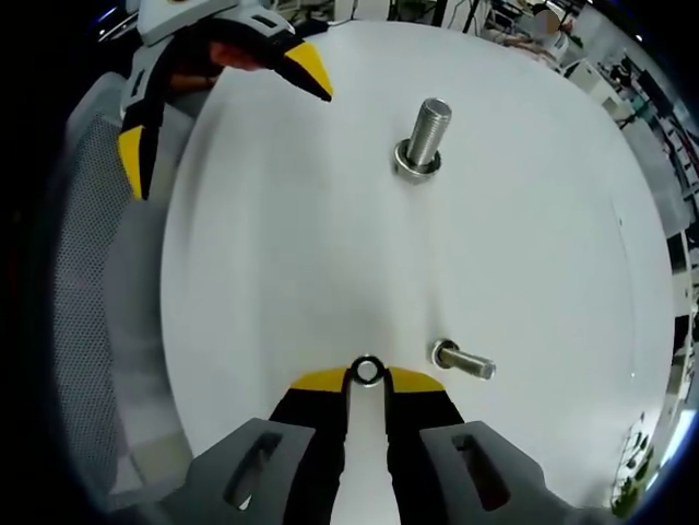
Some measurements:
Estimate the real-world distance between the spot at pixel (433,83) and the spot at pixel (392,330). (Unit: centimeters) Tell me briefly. ~27.9 centimetres
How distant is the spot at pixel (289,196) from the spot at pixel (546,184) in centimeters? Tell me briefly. Roughly 26.0 centimetres.
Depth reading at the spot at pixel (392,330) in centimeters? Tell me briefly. 14.7 centimetres, roughly.
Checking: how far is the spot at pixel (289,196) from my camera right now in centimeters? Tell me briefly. Close to 16.7 centimetres.
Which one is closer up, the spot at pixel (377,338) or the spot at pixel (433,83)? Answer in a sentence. That's the spot at pixel (377,338).
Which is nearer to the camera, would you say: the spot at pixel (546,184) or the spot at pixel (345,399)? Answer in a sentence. It looks like the spot at pixel (345,399) is nearer.
